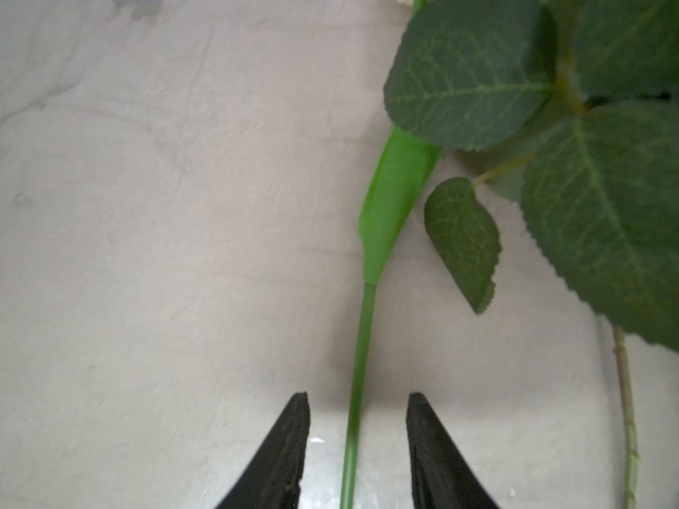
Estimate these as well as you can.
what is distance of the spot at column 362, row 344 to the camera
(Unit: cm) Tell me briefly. 11.3 cm, roughly.
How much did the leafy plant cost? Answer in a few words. Can't tell from the photo.
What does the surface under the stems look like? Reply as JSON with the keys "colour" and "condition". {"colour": "off-white", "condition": "scuffed and marked"}
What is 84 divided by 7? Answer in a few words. It is 12.
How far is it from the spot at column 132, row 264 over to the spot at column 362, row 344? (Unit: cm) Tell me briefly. Around 10.0 cm.
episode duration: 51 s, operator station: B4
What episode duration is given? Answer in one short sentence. The episode duration is 51 s.
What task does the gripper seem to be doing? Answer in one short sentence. It seems to be reaching to pick up a stem.
